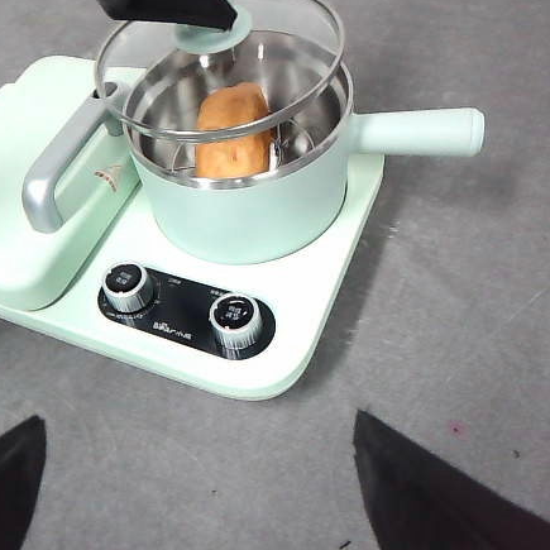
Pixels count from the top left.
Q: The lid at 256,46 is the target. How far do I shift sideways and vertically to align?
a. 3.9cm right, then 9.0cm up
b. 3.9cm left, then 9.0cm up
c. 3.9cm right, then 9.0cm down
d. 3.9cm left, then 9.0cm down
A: a
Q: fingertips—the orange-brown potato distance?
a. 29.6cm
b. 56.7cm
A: a
